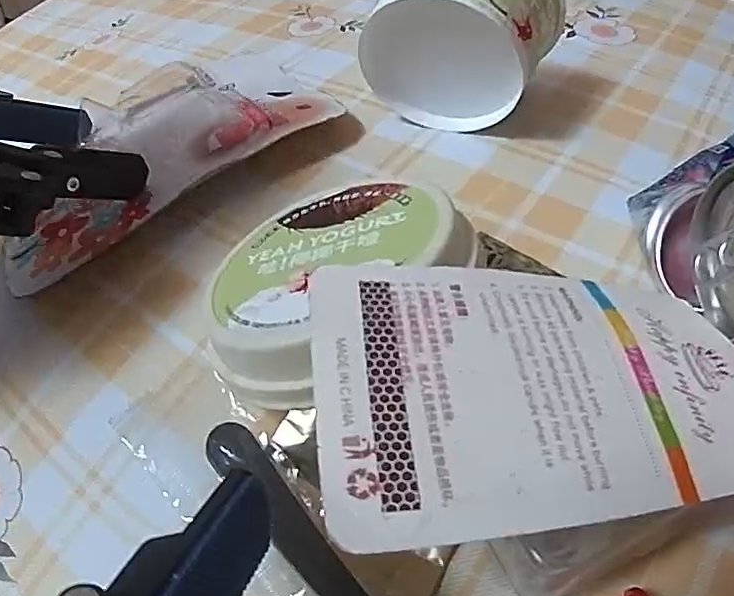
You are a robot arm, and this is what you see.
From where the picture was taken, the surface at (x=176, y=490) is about 17 centimetres away.
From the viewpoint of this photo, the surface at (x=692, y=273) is 17 centimetres away.
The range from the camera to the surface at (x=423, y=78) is 25 centimetres.
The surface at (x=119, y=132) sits 28 centimetres from the camera.
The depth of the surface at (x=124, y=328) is 21 centimetres.
